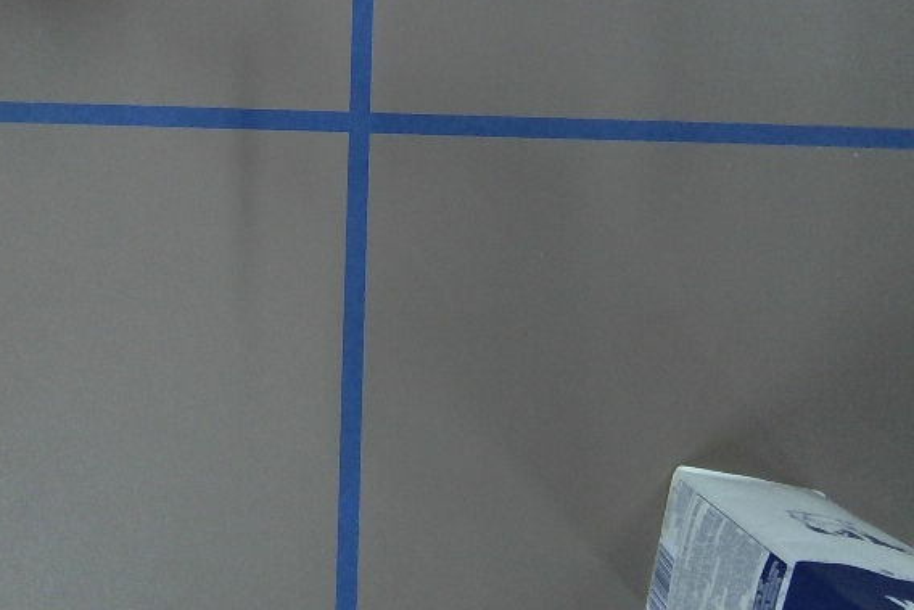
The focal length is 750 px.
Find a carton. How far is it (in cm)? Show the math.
Location: (747, 544)
Edges: (660, 538), (893, 538)
Apparent size = 893 - 660 = 233 px
True size ≈ 9.6 cm
Distance from the camera = focal length × true size / apparent size = 750 × 9.6 / 233 = 30.9 cm
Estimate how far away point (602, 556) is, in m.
0.361
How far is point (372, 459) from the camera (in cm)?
36.1
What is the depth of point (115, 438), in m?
0.360
